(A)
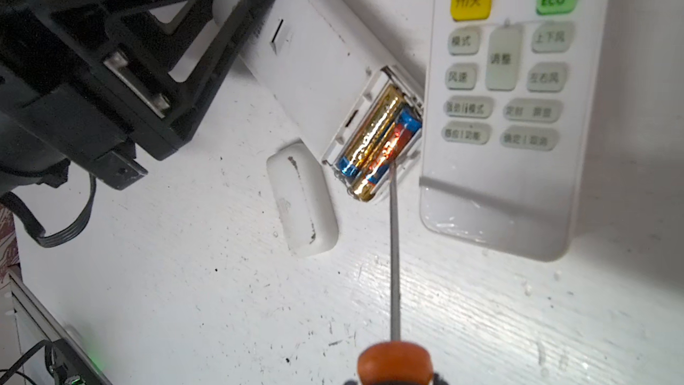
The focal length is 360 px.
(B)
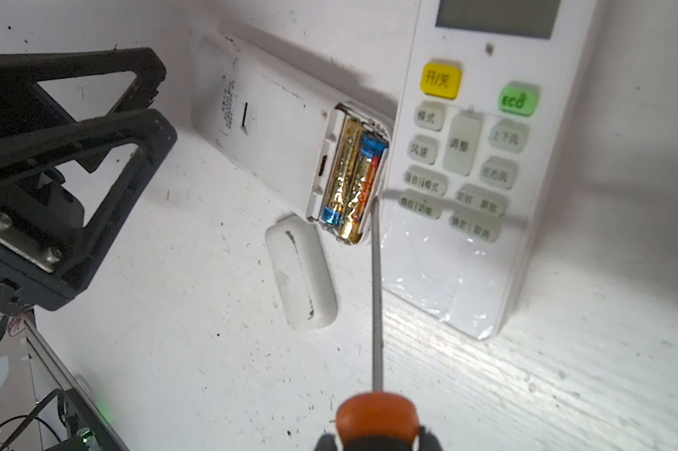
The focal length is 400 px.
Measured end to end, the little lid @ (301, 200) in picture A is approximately 5.4 cm.
